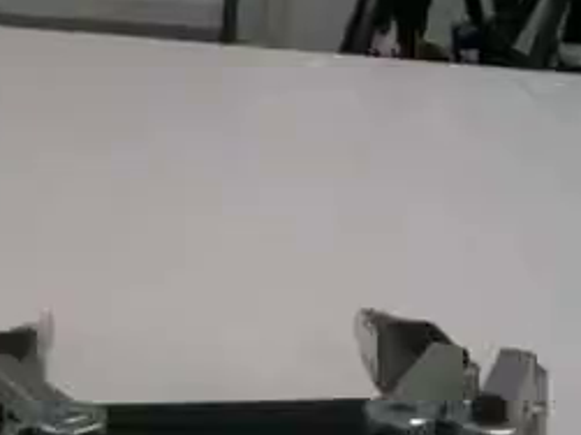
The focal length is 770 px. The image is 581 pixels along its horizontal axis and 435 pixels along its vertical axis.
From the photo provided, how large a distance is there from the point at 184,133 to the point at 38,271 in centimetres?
17.5

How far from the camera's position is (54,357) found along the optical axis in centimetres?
26.2

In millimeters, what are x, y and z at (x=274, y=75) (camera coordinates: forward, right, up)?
(577, -14, 107)

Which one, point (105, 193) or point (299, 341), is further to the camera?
point (105, 193)

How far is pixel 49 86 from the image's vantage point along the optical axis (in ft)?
1.704

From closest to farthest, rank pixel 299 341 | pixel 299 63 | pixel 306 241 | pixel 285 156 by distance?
pixel 299 341, pixel 306 241, pixel 285 156, pixel 299 63

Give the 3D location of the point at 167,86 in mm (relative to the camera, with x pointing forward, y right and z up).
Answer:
(537, -89, 93)

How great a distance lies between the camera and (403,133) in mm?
490

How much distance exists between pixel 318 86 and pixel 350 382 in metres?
0.330

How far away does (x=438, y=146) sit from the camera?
1.555 ft

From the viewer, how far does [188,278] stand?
0.315 meters

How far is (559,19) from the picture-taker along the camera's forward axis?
46.42 inches

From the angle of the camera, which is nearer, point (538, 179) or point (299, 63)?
point (538, 179)

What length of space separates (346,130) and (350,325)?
8.31 inches

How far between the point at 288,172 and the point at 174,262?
0.374 feet

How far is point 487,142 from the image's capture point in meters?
0.485

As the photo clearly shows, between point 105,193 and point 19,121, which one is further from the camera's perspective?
point 19,121

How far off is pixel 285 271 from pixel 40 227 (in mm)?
114

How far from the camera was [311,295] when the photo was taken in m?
0.314

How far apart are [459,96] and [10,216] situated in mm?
346

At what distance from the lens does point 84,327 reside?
10.96 inches

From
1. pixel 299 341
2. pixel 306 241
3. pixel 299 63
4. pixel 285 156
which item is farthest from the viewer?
pixel 299 63

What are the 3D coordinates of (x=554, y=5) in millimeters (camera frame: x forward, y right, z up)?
(1175, 386, 315)
